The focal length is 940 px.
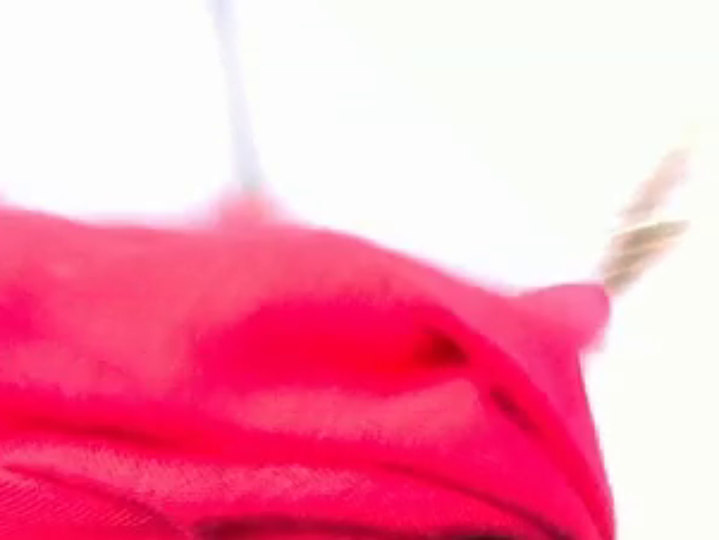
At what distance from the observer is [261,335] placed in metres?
0.11

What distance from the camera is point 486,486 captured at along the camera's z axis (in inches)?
3.83

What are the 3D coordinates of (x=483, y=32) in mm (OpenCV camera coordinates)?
(90, -170, 682)

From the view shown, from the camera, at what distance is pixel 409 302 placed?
0.338 ft

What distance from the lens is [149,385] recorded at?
105 millimetres

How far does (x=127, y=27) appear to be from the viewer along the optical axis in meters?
0.67

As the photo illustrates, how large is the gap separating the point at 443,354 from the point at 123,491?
3.8 centimetres

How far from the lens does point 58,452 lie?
0.11 metres

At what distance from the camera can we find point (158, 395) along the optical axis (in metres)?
0.10

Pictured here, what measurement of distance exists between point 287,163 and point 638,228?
0.714 feet

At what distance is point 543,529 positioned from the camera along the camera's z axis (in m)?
0.10

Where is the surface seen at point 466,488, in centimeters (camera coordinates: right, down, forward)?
(1.2, 2.3, 9.8)

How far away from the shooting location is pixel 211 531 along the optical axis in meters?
0.10

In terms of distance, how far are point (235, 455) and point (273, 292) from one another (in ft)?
0.06

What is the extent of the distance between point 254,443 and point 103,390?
0.02 m

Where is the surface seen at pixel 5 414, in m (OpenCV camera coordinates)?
(-0.042, 0.017, 0.113)
